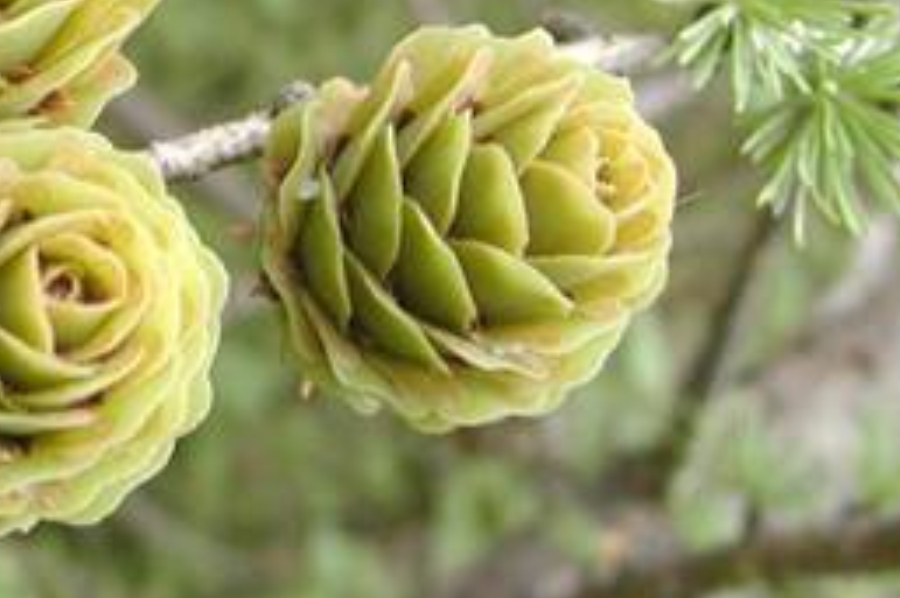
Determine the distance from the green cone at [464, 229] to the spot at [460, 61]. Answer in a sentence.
The Euclidean distance from the green cone at [464, 229] to the spot at [460, 61] measures 1.0 centimeters.

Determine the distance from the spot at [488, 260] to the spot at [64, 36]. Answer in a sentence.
The Euclidean distance from the spot at [488, 260] to the spot at [64, 36] measures 2.8 centimeters.

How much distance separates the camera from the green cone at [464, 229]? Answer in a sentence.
Measured from the camera, the green cone at [464, 229] is 15.9 centimeters away.

